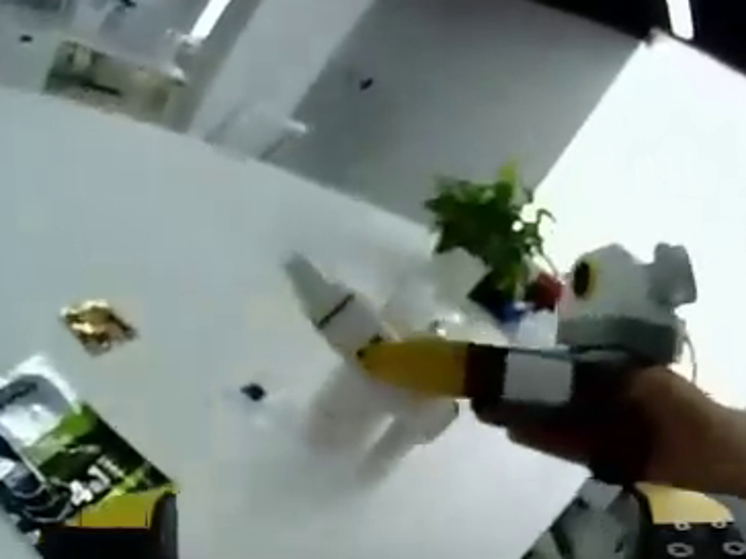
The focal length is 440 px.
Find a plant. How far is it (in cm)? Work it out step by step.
Location: (478, 216)
Endpoints: (436, 183), (542, 250)
Size in pixels = sqrt((542 - 436)**2 + (250 - 183)**2) = 125 px
True size ~ 33.9 cm
Distance = focal length * true size / size in pixels = 440 * 33.9 / 125 = 119.3 cm
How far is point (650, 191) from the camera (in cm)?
208.3
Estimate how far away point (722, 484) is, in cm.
19.2
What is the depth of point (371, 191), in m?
3.129
